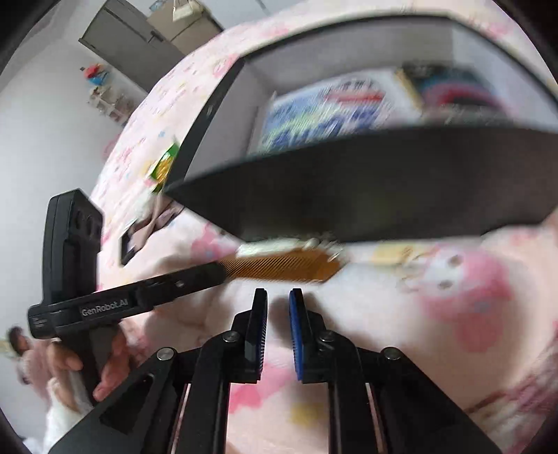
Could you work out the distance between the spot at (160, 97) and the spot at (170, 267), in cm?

Approximately 90.0 cm.

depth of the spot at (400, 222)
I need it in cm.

Approximately 10.9 cm.

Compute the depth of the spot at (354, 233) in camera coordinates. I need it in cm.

Approximately 13.3 cm.

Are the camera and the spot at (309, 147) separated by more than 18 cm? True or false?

False.

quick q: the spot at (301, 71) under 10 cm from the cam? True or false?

False.

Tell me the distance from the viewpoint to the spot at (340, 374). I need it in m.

Approximately 0.054 m.

